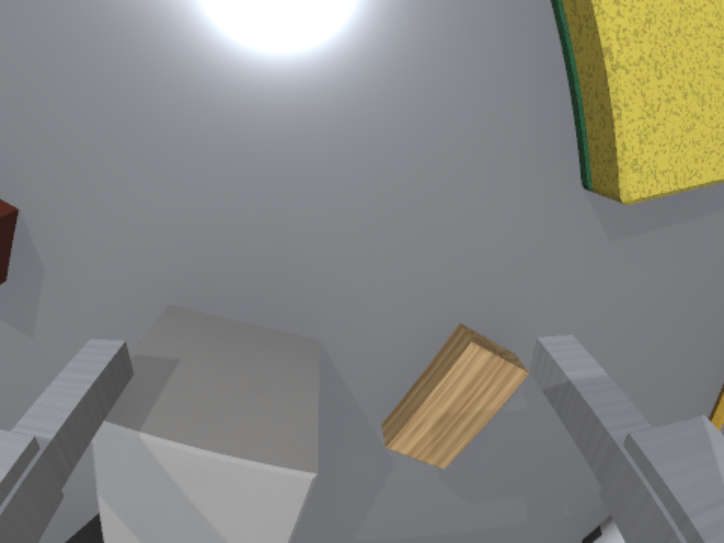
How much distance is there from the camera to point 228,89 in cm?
12.0

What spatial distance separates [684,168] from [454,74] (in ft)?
0.266

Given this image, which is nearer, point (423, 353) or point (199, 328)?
point (199, 328)

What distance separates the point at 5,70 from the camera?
10.6 cm

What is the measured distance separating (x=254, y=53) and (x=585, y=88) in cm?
10.2

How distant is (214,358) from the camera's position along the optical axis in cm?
12.1

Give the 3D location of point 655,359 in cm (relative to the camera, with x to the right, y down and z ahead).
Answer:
(13.8, 4.0, 17.1)

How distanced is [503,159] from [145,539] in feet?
0.520

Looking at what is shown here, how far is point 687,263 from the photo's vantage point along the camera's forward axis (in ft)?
0.510

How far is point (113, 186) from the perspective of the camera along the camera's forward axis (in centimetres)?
12.6

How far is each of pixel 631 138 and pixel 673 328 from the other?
10.7cm

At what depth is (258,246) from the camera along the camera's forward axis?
0.451 ft

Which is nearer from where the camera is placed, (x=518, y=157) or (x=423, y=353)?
(x=518, y=157)

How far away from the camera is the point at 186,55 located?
0.114 meters

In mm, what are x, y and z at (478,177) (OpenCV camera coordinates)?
(38, -30, 136)

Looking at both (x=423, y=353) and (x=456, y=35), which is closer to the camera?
(x=456, y=35)

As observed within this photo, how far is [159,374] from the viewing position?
0.344 ft
